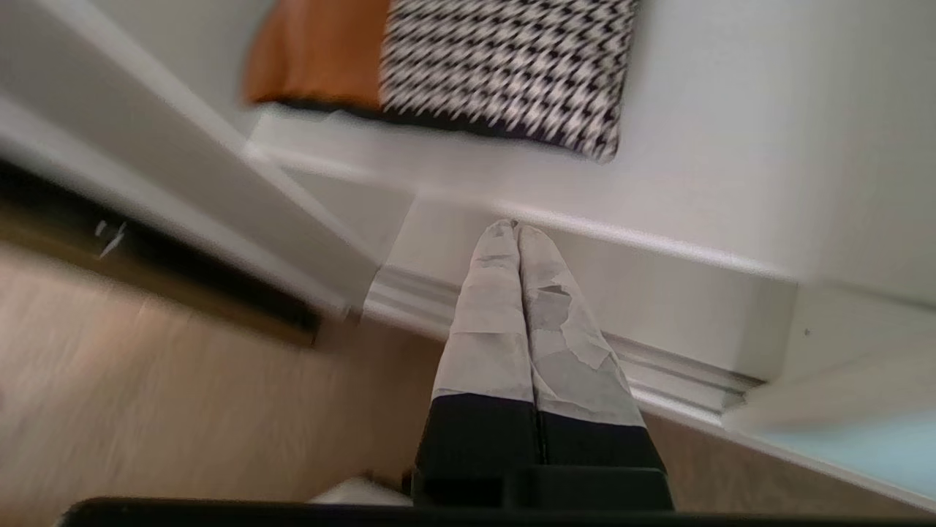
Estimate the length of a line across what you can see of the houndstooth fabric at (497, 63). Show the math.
True size ≈ 23.0 cm
Edge pixels: (384, 47), (623, 81)
Size in the image = √((623 − 384)² + (81 − 47)²) = 241 px
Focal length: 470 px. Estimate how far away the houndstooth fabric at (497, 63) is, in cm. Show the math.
Distance = focal length × true size ÷ size in the image = 470 × 23.0 ÷ 241 = 44.9 cm
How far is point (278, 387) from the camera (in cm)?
112.1
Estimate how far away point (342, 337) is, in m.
1.091
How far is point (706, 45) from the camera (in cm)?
47.5
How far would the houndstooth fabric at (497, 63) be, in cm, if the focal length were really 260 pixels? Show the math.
Distance = focal length × true size ÷ size in the image = 260 × 23.0 ÷ 241 = 24.8 cm
